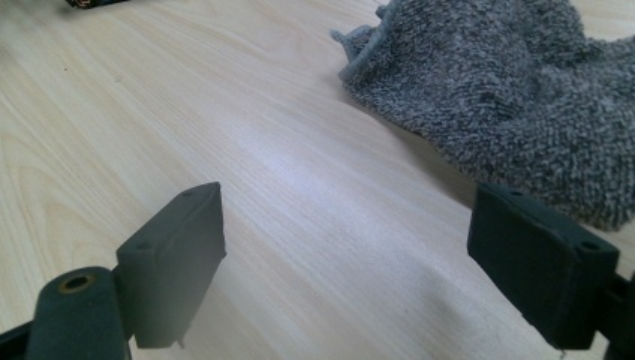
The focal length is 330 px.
| real distance the spot at pixel column 459, row 75 to the spot at pixel column 562, row 42 | 0.057 meters |
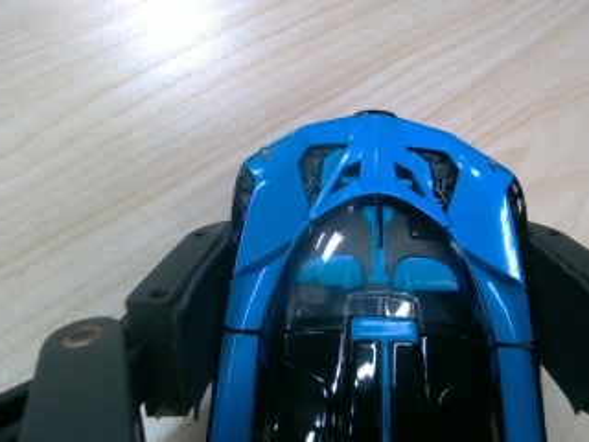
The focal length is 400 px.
| real distance the spot at pixel column 507, row 162 to the spot at pixel column 440, row 104 | 0.033 meters |
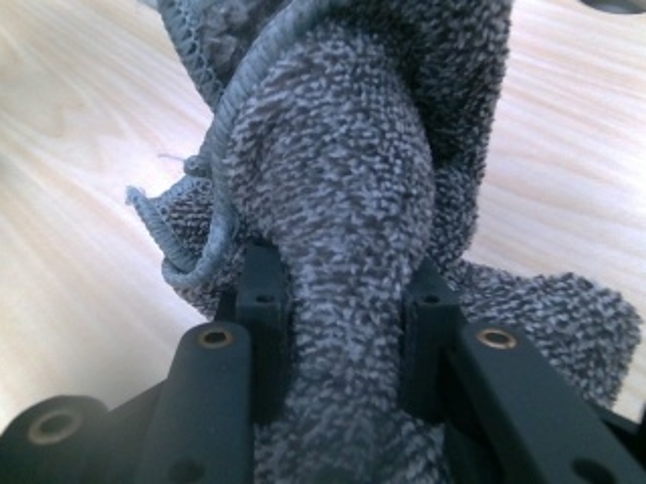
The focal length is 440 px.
| real distance the spot at pixel column 279, row 63 to the spot at pixel column 13, row 63 | 0.276 meters |
